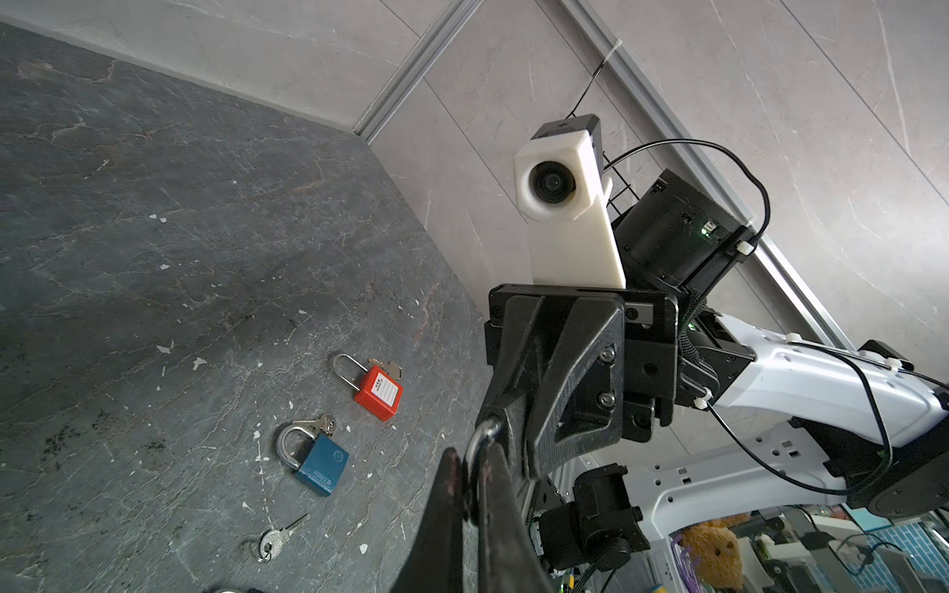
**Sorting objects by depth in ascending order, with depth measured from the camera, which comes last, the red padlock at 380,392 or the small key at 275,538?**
the red padlock

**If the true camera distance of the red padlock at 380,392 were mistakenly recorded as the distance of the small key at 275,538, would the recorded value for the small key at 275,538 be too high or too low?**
too high

